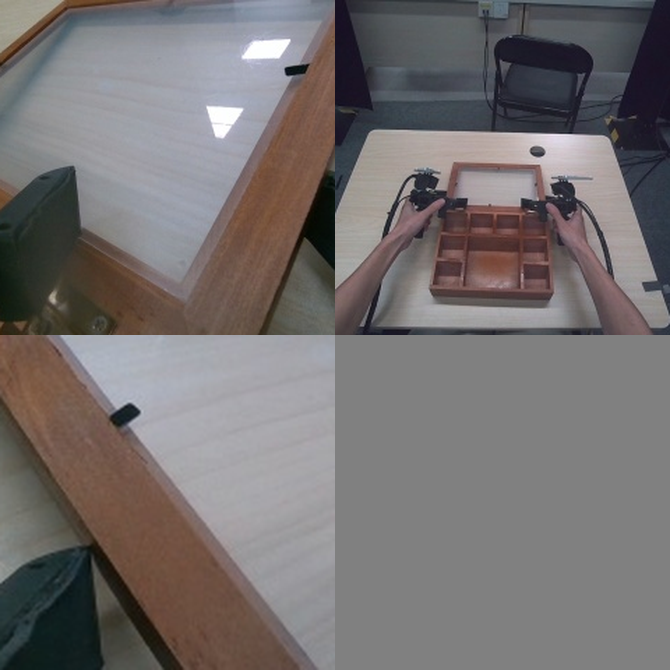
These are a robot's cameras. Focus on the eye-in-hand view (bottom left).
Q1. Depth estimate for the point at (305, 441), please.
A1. about 17.5 cm

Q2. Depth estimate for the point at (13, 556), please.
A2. about 12.7 cm

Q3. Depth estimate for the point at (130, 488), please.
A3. about 9.5 cm

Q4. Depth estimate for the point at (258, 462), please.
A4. about 16.4 cm

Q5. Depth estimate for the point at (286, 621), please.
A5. about 13.6 cm

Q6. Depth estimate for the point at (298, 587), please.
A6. about 14.2 cm

